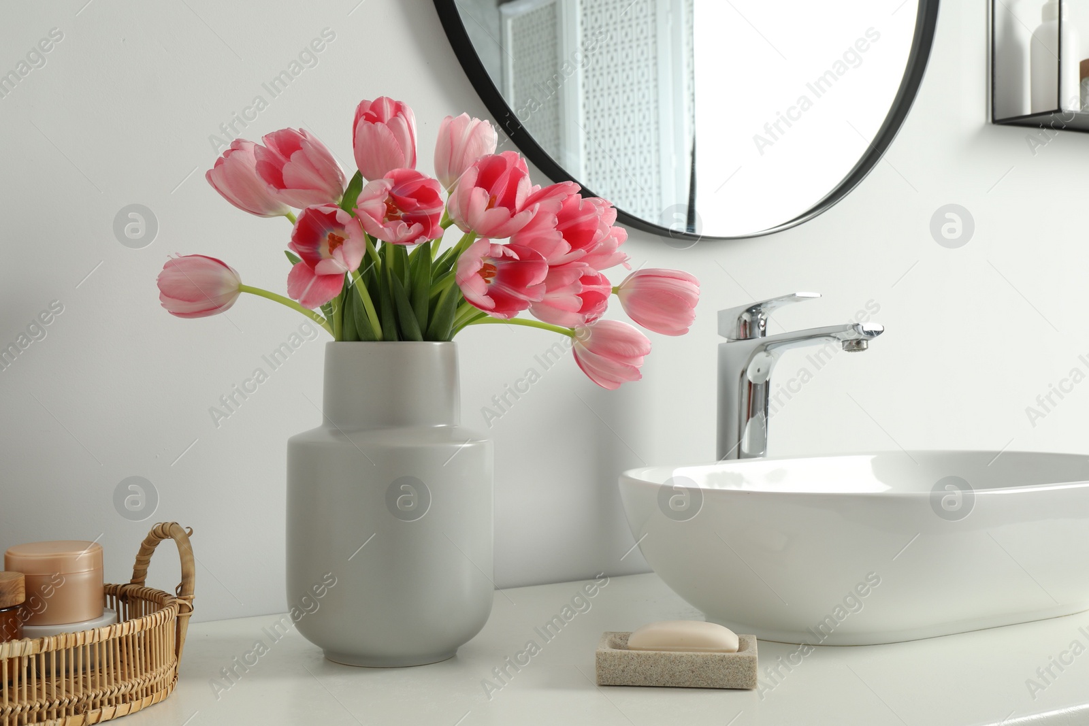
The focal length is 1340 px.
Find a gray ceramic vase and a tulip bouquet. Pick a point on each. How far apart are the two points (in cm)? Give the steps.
Gray ceramic vase: at (390, 512), depth ≈ 90.1 cm
Tulip bouquet: at (406, 228), depth ≈ 84.9 cm
Gap in the image plane ≈ 18.5 cm
Depth gap = 90.1 − 84.9 = 5.2 cm
Total distance = √(gap in the image plane² + depth gap²) = √(18.5² + 5.2²) = 19.2 cm
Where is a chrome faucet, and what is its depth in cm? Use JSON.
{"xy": [758, 367], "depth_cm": 120.4}
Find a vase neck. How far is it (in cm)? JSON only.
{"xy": [391, 384], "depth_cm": 91.8}
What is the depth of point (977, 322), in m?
1.467
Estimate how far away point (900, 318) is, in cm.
141.5
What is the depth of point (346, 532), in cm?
90.4
